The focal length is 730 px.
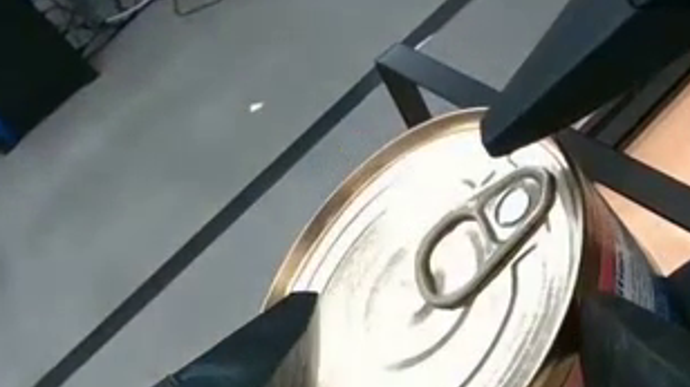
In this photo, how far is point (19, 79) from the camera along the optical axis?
2533 mm

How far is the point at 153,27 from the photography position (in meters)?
2.729

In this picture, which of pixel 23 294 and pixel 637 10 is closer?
pixel 637 10

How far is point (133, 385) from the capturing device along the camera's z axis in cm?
168.2

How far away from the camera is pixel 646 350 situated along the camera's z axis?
8.2cm

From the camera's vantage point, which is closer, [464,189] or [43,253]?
[464,189]

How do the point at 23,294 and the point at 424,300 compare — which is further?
the point at 23,294

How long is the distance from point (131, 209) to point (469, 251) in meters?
2.064

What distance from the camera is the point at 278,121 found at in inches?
80.78

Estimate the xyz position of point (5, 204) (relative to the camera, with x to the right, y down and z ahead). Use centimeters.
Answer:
(-109.3, 3.7, 240.3)

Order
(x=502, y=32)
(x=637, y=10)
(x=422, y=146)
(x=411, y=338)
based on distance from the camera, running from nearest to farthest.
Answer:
1. (x=637, y=10)
2. (x=411, y=338)
3. (x=422, y=146)
4. (x=502, y=32)

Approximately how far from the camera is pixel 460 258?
12.6 cm

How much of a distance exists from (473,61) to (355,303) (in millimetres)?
1804

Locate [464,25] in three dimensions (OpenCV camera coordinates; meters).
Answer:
(0.331, -0.459, 1.976)

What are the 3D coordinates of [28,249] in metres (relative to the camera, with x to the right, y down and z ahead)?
(-0.934, 0.166, 2.193)

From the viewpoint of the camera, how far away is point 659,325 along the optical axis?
0.089m

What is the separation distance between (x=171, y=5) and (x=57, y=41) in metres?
0.442

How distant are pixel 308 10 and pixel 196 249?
2.996 feet

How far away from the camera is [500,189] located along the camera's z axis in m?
0.126

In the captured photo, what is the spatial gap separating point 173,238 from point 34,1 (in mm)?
1344

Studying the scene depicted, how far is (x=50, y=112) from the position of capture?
8.647 ft

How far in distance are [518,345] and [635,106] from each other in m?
0.330

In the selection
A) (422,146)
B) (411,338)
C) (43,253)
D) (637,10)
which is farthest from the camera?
(43,253)
